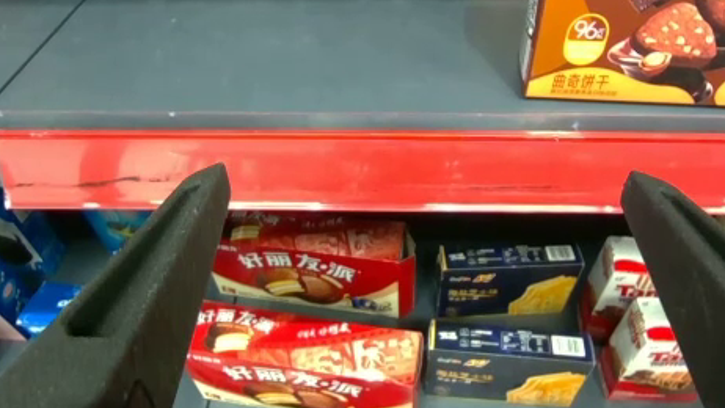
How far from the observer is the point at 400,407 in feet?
1.684

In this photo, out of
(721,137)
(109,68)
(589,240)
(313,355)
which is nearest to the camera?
(721,137)

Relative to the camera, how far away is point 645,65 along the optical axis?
229 millimetres

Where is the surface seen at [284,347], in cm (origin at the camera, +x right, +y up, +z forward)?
(-7.6, -14.2, 51.2)

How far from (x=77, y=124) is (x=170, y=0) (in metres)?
0.130

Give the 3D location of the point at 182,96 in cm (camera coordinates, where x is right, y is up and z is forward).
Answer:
(-9.3, 5.6, 27.2)

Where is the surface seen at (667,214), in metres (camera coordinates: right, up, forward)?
(0.063, -0.002, 0.102)

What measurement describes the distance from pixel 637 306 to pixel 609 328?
3.04 inches

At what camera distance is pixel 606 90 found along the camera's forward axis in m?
0.239

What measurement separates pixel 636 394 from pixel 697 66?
43.8 cm

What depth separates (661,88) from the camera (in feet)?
0.773

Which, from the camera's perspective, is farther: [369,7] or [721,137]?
[369,7]

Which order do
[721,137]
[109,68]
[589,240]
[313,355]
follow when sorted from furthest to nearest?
[589,240] → [313,355] → [109,68] → [721,137]

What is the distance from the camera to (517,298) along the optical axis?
613 millimetres

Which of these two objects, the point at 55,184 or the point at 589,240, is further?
the point at 589,240

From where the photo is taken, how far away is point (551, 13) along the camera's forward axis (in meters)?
0.219

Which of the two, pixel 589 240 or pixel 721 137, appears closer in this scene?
pixel 721 137

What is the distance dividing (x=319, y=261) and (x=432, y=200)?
1.139 feet

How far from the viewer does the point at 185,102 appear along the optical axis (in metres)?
0.268

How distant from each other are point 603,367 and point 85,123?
0.562 m

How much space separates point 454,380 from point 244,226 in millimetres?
290

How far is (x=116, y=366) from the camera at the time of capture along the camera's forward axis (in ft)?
0.239

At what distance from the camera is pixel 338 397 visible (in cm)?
51.9
